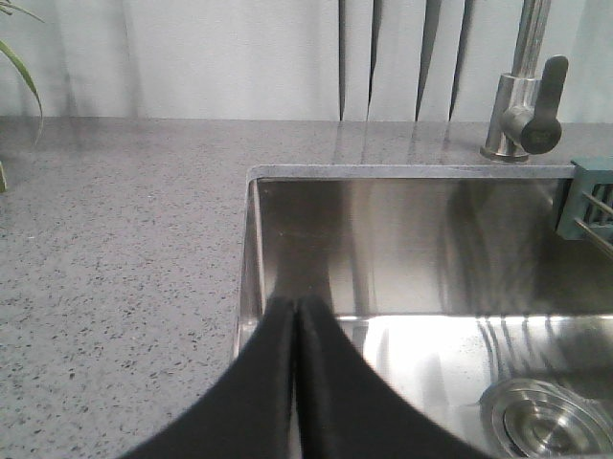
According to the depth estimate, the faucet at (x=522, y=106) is 48.4 cm from the camera.
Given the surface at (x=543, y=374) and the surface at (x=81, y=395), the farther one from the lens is the surface at (x=543, y=374).
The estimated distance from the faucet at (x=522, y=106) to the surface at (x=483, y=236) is 14.8 cm.
